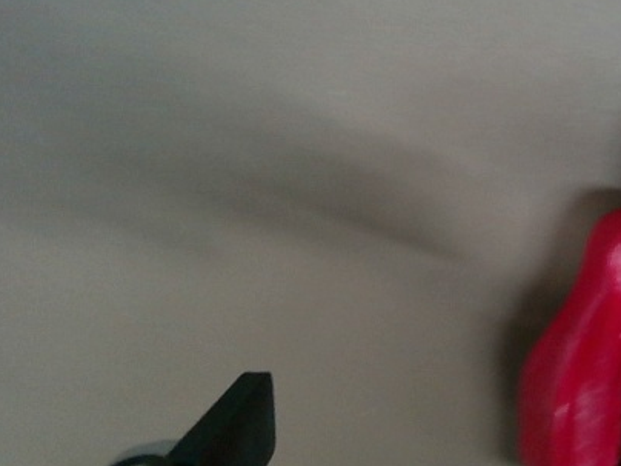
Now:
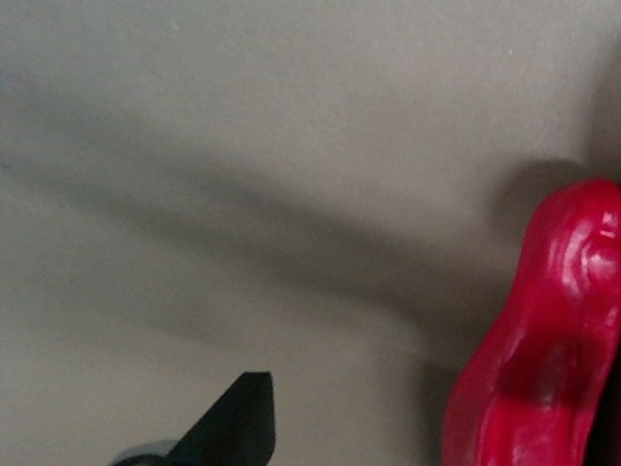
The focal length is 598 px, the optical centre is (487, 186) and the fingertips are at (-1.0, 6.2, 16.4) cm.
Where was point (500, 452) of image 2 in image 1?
[568, 400]
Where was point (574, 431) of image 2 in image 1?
out of view
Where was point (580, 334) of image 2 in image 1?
out of view
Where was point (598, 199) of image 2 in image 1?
out of view
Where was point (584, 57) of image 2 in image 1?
out of view
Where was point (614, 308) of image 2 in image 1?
out of view
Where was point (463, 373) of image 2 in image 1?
[539, 341]
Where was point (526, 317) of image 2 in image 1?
[588, 305]
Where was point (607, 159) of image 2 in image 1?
out of view
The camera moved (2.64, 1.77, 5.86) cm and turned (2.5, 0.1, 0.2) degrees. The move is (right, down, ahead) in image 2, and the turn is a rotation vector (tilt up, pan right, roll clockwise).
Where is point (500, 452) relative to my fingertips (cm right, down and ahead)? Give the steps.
Same point in image 1: (568, 400)
Lens distortion: small
Without the rotation = (568, 400) rotated by (-2.5, -0.1, -0.2) degrees = (569, 430)
Parallax in x = 569 - 500 = 69 px
Pixels from centre = 569 - 487 = 82 px
Depth = (focal length · move right - pixels from centre · move ahead) / parallax = (598 · 2.64 - 82 · 5.86) / 69 = (1578.72 - 480.52) / 69 = 1098.2 / 69 = 15.9 cm
Right of the camera = (x - centre x) · depth / focal length = (500 - 487) · 15.9 / 598 = 0.3 cm
Down from the camera = (y - centre y) · depth / focal length = (452 - 186) · 15.9 / 598 = 7.1 cm
Offset = (right, down, depth) - fingertips = (0.3, 7.1, 15.9) - (-1.0, 6.2, 16.4) = (1.3, 0.9, -0.5) cm
Between the fingers? yes
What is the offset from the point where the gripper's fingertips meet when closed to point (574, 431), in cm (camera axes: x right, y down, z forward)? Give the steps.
Same point in image 1: out of view, so can't triangulate
Depth ≈ 15.6 cm
Right of the camera = (x - centre x) · depth / focal length = (574 - 487) · 15.6 / 598 = 2.3 cm
Down from the camera = (y - centre y) · depth / focal length = (431 - 186) · 15.6 / 598 = 6.4 cm
Offset = (right, down, depth) - fingertips = (2.3, 6.4, 15.6) - (-1.0, 6.2, 16.4) = (3.3, 0.2, -0.8) cm
Between the fingers? maybe
